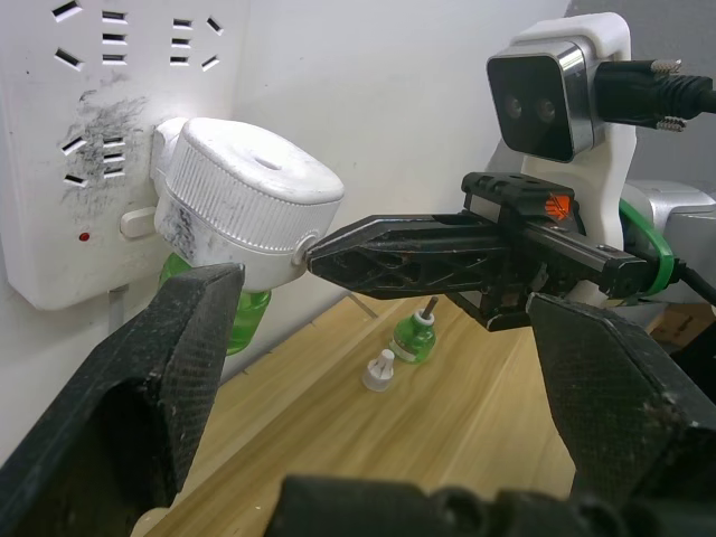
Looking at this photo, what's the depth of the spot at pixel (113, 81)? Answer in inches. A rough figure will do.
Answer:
6 in
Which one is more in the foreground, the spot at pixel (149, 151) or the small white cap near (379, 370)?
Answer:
the spot at pixel (149, 151)
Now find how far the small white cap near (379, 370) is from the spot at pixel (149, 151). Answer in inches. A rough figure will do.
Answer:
12 in
